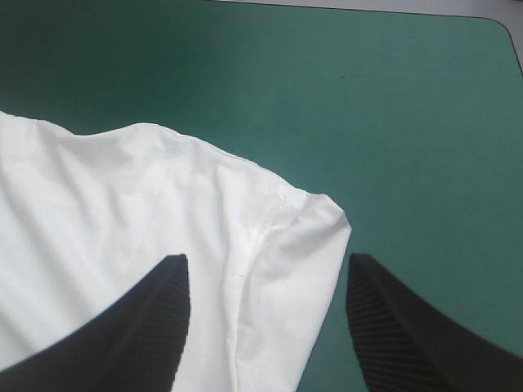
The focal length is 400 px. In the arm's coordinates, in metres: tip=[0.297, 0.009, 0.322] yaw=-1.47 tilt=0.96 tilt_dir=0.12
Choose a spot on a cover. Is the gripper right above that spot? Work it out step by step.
Cover: pixel (188, 220)
Spot straight below the gripper: (265, 386)
Offset right in the image ≈ -0.080 m
Offset up in the image ≈ 0.146 m
Image right, in the arm's axes = (cos(yaw), sin(yaw)) = (cos(-1.47), sin(-1.47)) = (0.101, -0.995)
Image up, in the arm's axes = (-sin(yaw), cos(yaw)) = (0.995, 0.101)
Move = offset right × image right + offset up × image up = -0.080 × (0.101, -0.995) + 0.146 × (0.995, 0.101) = (0.137, 0.094) m
Goal = tip + move = (0.297, 0.009) + (0.137, 0.094) = (0.434, 0.103) m
Length of the move = √(0.137² + 0.094²) = 0.166 m
Lined up (within 0.02 m)? 0.166 ≥ 0.02, so no
